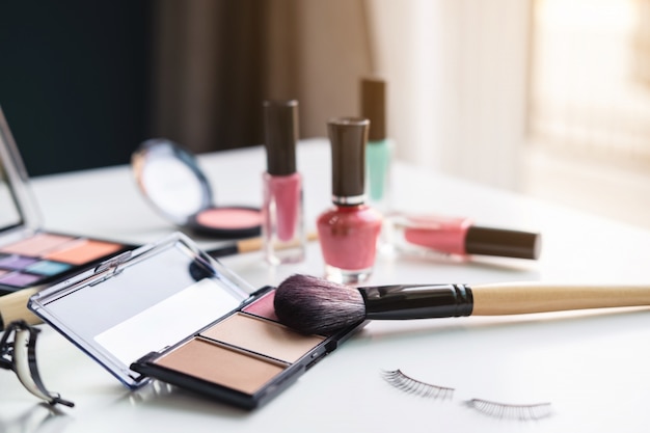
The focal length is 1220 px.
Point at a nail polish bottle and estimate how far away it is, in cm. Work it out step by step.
Location: (348, 207)
Edges: (348, 117), (348, 281)
Size in pixels = 281 − 117 = 164 px
Physical size ≈ 7.5 cm
Depth = focal length × physical size ÷ size in pixels = 1220 × 7.5 ÷ 164 = 55.8 cm
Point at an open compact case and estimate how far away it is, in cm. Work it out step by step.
Location: (181, 323)
Edges: (34, 295), (321, 357)
Size in pixels = √((321 − 34)² + (357 − 295)²) = 294 px
Physical size ≈ 11.8 cm
Depth = focal length × physical size ÷ size in pixels = 1220 × 11.8 ÷ 294 = 49.0 cm
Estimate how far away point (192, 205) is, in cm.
69.2
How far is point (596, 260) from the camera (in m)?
0.598
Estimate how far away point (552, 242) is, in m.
0.628
